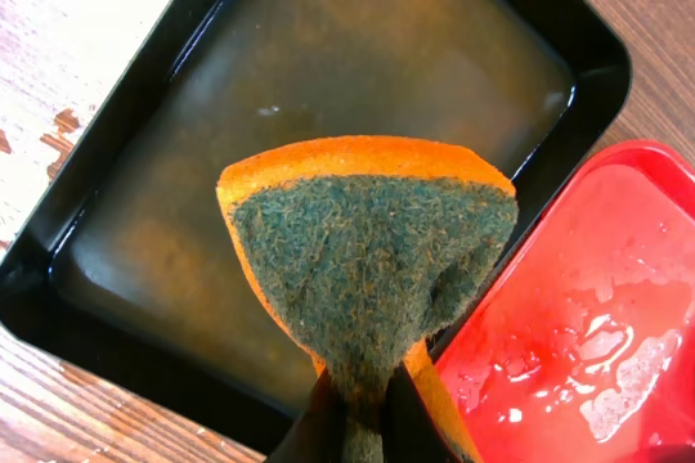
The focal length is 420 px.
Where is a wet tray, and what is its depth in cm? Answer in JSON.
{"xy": [599, 309], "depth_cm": 28.2}
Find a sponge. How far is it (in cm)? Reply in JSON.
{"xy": [367, 245], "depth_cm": 7.6}
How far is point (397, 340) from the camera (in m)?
0.08
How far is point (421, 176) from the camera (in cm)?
7.5
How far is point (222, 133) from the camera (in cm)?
21.2
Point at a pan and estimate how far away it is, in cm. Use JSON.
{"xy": [315, 89], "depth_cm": 21.5}
